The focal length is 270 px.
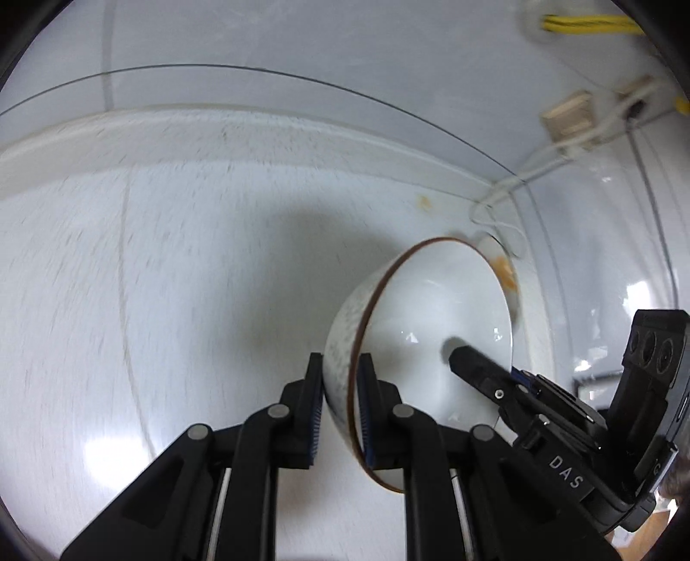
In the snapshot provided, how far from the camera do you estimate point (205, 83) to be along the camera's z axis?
4.58 inches

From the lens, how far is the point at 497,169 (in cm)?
32.6

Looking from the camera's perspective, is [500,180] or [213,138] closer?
[213,138]

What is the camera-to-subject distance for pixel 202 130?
14.8 centimetres

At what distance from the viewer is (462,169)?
309mm

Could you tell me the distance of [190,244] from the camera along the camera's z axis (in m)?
0.166

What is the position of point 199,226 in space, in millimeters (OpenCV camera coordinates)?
(-106, -47, 174)

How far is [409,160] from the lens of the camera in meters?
0.260

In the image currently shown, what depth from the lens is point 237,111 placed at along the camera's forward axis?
0.493 feet

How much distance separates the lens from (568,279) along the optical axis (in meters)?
0.347

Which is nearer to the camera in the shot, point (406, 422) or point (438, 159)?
point (406, 422)

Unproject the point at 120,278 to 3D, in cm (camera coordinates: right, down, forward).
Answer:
(-14.8, -0.8, 13.3)

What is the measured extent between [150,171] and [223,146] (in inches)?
2.56

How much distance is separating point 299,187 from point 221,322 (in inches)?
5.38

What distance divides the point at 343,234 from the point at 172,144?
168mm

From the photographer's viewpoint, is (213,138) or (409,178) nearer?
(213,138)

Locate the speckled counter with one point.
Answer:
(172,281)

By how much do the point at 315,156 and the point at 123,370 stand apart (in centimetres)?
23.0
